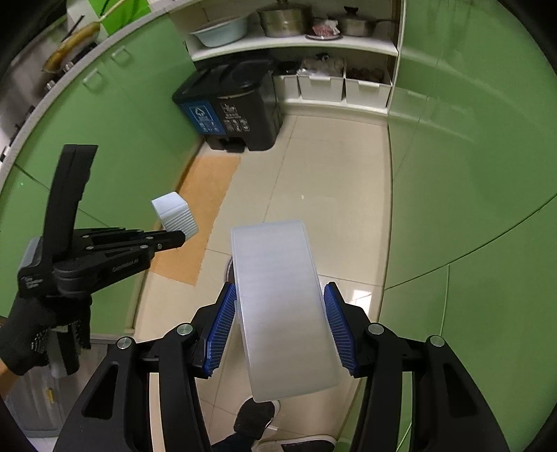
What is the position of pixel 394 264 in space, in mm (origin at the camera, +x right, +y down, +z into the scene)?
(327, 80, 552)

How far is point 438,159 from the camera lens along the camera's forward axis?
0.315m

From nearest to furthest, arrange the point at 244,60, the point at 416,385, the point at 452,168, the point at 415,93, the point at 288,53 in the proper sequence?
the point at 416,385
the point at 452,168
the point at 415,93
the point at 244,60
the point at 288,53

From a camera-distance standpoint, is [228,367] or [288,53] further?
[288,53]

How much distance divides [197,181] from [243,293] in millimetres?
939

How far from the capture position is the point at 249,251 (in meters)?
0.139

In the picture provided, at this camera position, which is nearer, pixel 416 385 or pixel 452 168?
pixel 416 385

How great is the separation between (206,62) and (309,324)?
1.157 m

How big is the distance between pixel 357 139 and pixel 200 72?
79.1 centimetres

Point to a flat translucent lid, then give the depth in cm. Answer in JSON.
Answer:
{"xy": [282, 306], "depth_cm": 12.1}

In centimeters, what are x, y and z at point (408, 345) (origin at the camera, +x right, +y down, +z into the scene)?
(5.2, 4.5, 6.8)

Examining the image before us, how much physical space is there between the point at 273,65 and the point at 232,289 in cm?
90.7

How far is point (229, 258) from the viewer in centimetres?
77.5

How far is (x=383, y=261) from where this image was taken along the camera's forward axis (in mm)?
672

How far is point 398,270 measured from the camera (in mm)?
505

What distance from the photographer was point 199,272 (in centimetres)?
77.8

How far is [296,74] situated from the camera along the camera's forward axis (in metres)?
0.763

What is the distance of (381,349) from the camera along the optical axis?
0.063 meters
